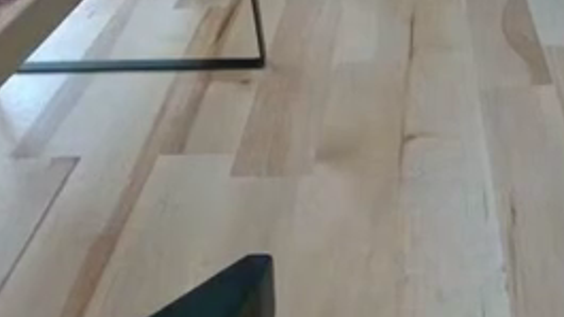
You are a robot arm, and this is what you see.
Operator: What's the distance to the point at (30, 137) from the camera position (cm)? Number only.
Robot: 41.6
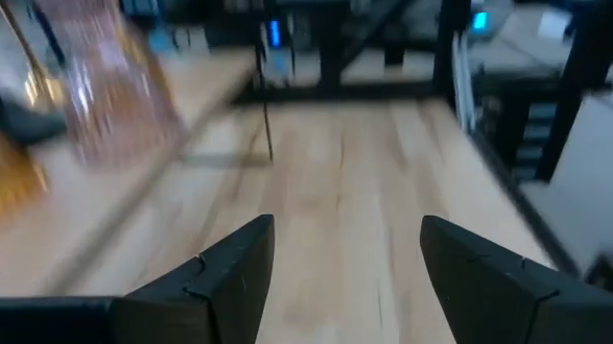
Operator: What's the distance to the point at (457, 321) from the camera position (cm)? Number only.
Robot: 8.4
